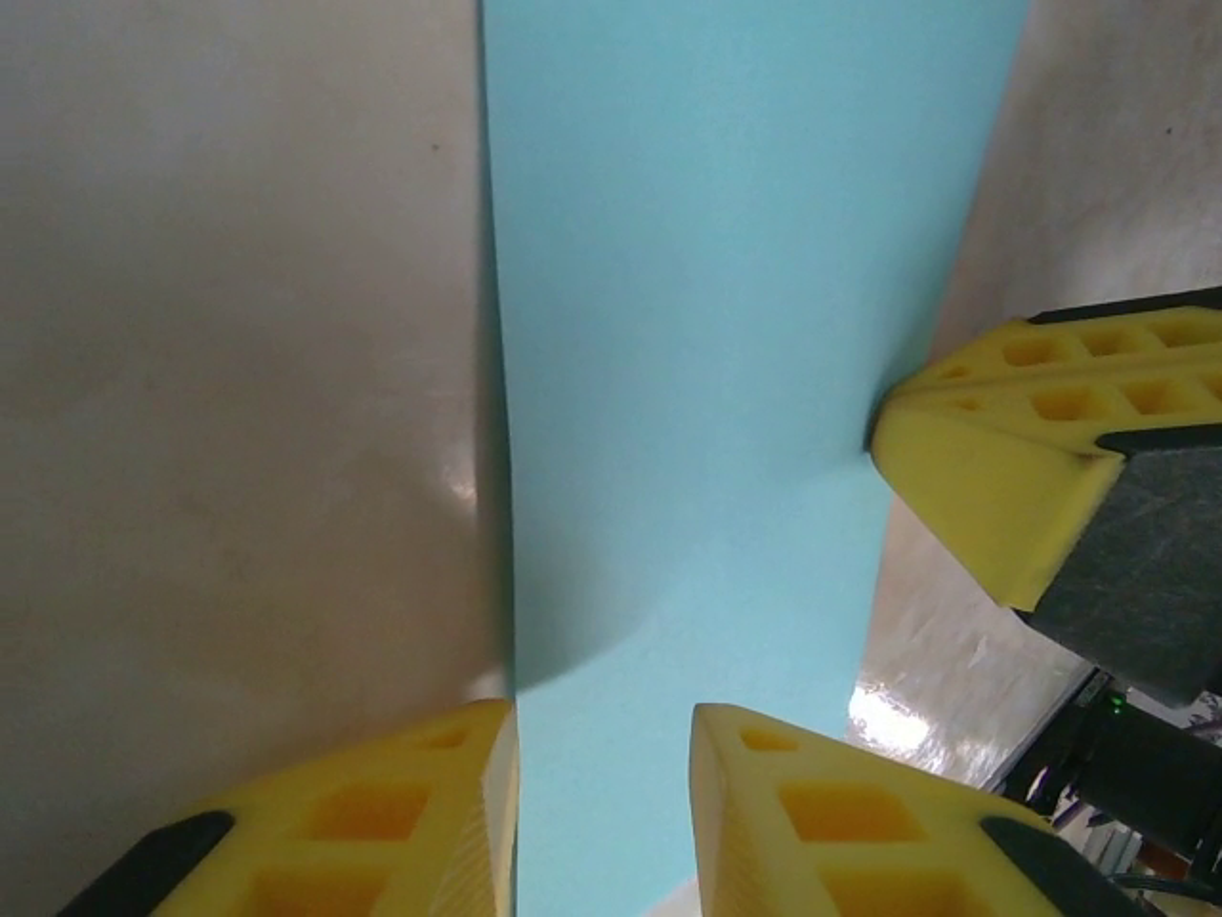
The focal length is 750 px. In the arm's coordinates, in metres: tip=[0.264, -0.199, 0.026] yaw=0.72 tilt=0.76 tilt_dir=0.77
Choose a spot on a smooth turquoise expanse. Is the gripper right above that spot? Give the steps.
Smooth turquoise expanse: at (732, 182)
Where the gripper would land: (535, 685)
Error right in the picture ≈ 0.033 m
Error up in the picture ≈ 0.063 m
Picture right, in the arm's axes = (cos(yaw), sin(yaw)) = (cos(0.72), sin(0.72)) = (0.752, 0.659)
Picture up, in the arm's axes = (-sin(yaw), cos(yaw)) = (-0.659, 0.752)
Move = error right × picture right + error up × picture up = 0.033 × (0.752, 0.659) + 0.063 × (-0.659, 0.752) = (-0.017, 0.069) m
New position = tip + move = (0.264, -0.199) + (-0.017, 0.069) = (0.247, -0.130) m
Distance to move = √((-0.017)² + 0.069²) = 0.071 m
Lined up (within 0.02 m)? 0.071 ≥ 0.02, so no
